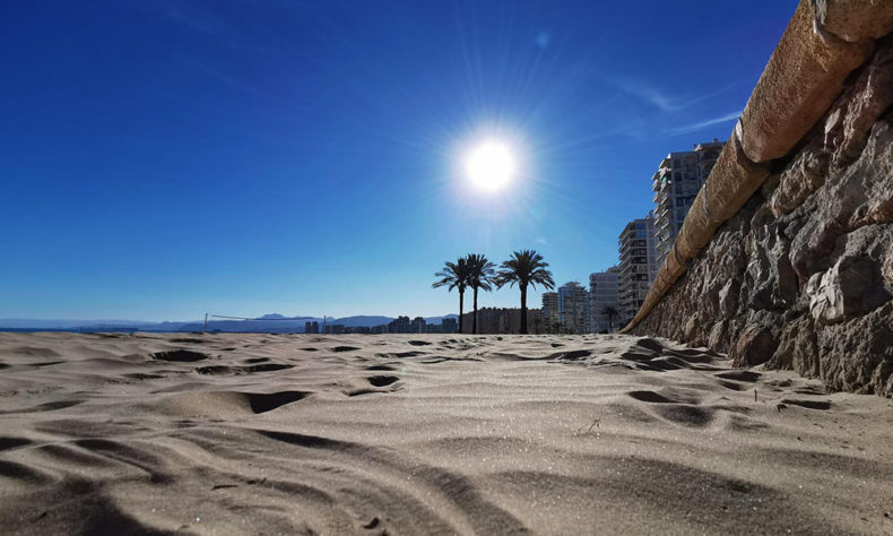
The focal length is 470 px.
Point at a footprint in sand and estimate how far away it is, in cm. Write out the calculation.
Pixel: (180, 356)
Endpoints: (152, 355), (207, 356)
Span in pixels = √((207 - 152)² + (356 - 355)²) = 55 px
Real span ≈ 25.0 cm
Distance = focal length · real span / span in pixels = 470 · 25.0 / 55 = 213.6 cm
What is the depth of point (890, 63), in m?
1.656
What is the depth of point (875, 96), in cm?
166.8
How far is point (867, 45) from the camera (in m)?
1.679
